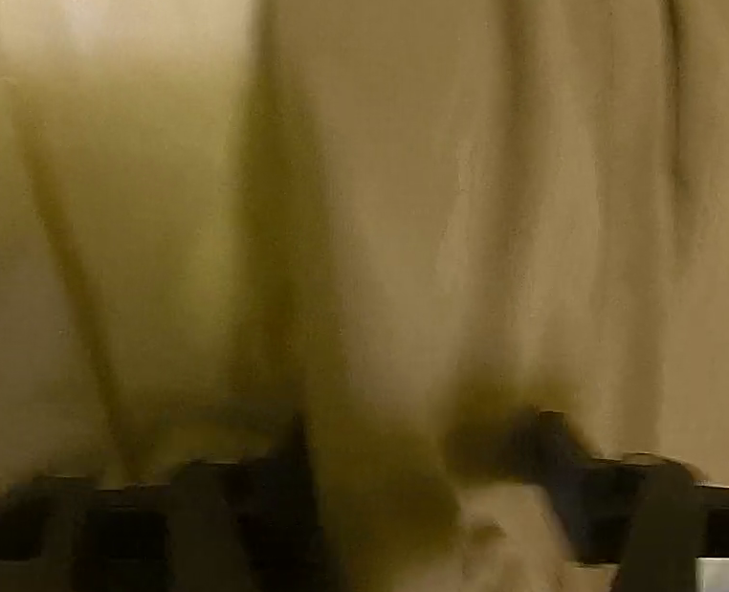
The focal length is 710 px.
<question>Depth of the point at (639, 211) from the viewer in centimeters? Just the number.</question>
<answer>20.8</answer>
<question>Camera distance of the point at (130, 134) in centimeters? Just the number.</question>
<answer>16.0</answer>
<question>Is the point at (151, 200) at less than 7 centimetres from the camera?</question>
<answer>no</answer>
<question>Taking depth into account, what's the distance between the point at (639, 211) and the point at (519, 108) in centimeters? Just the number.</question>
<answer>5.4</answer>
